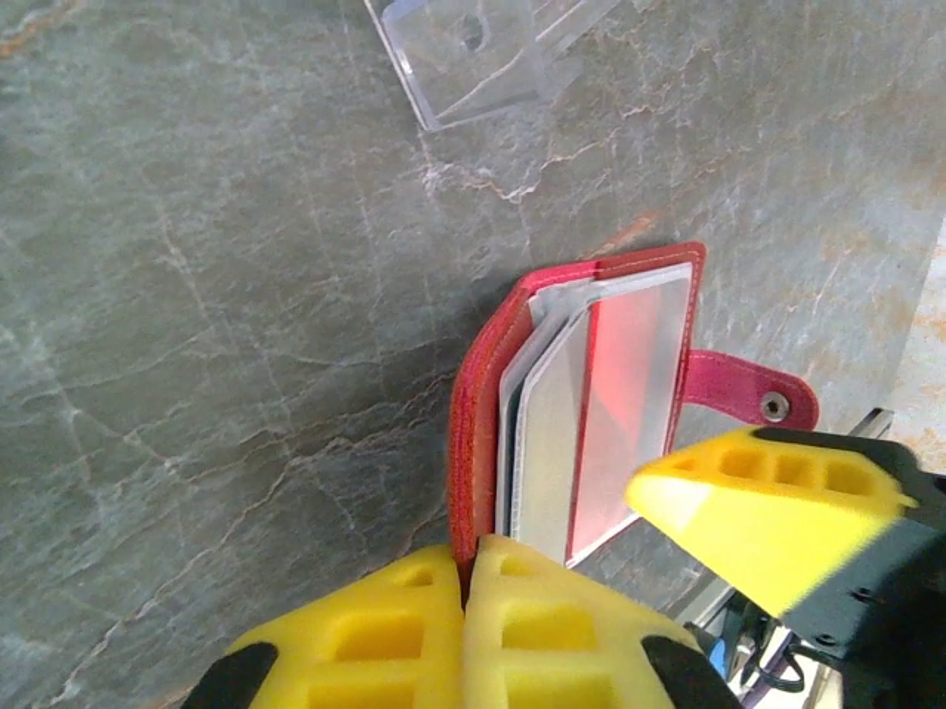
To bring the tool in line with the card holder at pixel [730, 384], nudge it right.
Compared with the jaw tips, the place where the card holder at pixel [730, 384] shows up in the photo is higher.
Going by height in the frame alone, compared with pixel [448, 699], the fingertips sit higher.
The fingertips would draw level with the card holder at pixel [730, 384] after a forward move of 10 cm.
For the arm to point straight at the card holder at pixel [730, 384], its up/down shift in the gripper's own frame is 2 cm down.
